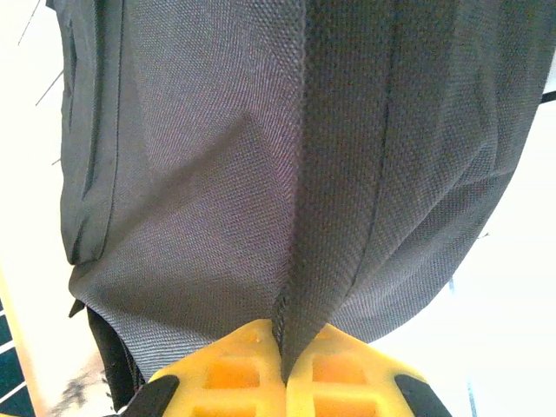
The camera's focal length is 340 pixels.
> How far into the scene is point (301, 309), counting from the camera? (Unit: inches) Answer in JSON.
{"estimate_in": 2.8}
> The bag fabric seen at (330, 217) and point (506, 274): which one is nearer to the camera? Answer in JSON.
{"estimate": "bag fabric seen at (330, 217)"}
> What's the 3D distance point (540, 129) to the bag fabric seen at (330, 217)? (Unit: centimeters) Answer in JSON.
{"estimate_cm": 13.8}
